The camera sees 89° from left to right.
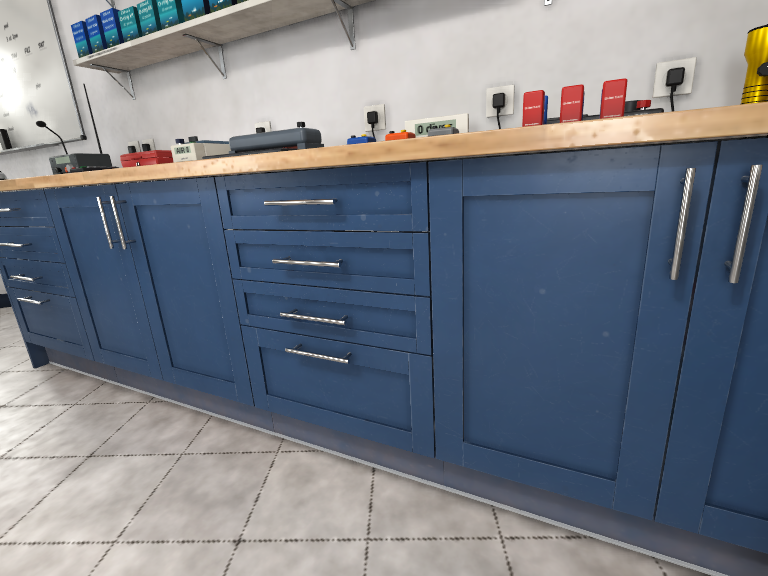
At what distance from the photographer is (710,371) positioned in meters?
0.662

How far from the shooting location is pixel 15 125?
2473 millimetres

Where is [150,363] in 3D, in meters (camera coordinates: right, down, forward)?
(-0.878, 0.284, 1.465)

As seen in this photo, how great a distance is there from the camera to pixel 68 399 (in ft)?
5.473

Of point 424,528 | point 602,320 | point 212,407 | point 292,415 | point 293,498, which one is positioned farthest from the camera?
point 212,407

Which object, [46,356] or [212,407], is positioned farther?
[46,356]

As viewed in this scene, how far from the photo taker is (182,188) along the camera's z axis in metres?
1.120

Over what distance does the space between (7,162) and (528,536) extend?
370.4cm

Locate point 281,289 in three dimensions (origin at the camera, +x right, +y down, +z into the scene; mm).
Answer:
(-278, 4, 1057)

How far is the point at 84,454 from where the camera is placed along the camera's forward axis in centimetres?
131.4

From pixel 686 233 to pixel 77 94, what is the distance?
2804mm

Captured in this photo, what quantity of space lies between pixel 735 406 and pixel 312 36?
1.608 m

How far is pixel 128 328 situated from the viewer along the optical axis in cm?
148.1

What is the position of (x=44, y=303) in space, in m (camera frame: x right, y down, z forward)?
(-1.503, 0.069, 1.725)

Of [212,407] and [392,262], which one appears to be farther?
[212,407]

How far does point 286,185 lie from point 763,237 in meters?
0.907

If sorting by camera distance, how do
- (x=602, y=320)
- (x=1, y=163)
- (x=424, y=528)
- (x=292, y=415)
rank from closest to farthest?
(x=602, y=320) < (x=424, y=528) < (x=292, y=415) < (x=1, y=163)

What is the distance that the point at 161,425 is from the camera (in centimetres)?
144.7

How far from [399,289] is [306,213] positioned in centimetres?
30.1

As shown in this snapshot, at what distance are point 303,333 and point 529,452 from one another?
628 mm

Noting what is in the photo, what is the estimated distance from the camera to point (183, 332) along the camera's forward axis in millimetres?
1329

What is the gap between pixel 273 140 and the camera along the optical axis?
1.210 metres
